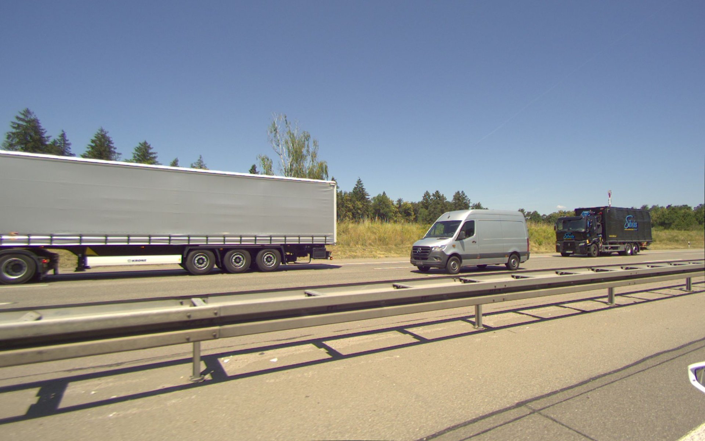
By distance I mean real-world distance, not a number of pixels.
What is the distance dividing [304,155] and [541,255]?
3360 centimetres

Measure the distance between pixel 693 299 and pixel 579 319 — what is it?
4.03 meters

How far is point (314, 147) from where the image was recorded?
155ft

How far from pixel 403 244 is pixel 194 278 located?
2074 cm

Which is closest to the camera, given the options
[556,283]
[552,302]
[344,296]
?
[344,296]

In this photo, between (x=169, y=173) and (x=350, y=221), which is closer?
(x=169, y=173)

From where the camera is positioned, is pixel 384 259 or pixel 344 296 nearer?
pixel 344 296

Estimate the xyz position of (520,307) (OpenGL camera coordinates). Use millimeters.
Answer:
(3103, -1525, -6798)

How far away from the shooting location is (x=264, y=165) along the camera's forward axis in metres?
47.6

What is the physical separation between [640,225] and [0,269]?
43.3 meters

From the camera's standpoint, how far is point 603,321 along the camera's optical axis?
19.2 feet

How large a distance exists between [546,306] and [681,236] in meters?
73.8

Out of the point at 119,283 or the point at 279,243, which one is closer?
the point at 119,283

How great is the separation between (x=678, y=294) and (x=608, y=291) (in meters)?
2.36

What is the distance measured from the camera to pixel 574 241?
30035mm

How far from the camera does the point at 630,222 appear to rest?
3230 centimetres

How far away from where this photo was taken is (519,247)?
16.4 m

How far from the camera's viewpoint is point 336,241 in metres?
17.3

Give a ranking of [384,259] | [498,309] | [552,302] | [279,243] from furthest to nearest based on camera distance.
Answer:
[384,259] → [279,243] → [552,302] → [498,309]

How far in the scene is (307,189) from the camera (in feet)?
53.9

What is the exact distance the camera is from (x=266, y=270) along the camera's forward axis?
15.0m

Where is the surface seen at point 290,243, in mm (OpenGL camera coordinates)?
(-2869, -882, -15946)

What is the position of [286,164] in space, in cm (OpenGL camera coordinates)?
(-908, 746, -4771)
